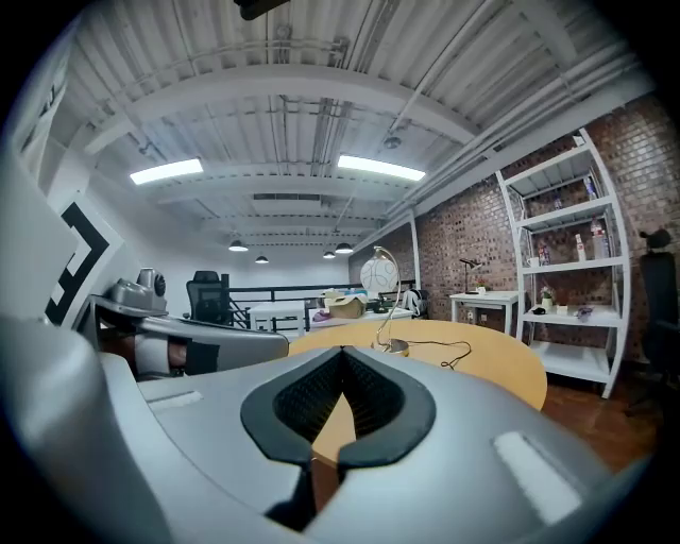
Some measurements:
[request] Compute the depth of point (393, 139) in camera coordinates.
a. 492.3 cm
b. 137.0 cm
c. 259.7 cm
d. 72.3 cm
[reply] b. 137.0 cm
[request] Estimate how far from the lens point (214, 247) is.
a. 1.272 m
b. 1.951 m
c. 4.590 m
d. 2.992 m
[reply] c. 4.590 m
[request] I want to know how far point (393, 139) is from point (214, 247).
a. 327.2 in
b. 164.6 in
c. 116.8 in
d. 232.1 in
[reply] d. 232.1 in
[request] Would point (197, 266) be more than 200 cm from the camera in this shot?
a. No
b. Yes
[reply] b. Yes
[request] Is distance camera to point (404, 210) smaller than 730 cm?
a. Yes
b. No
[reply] a. Yes
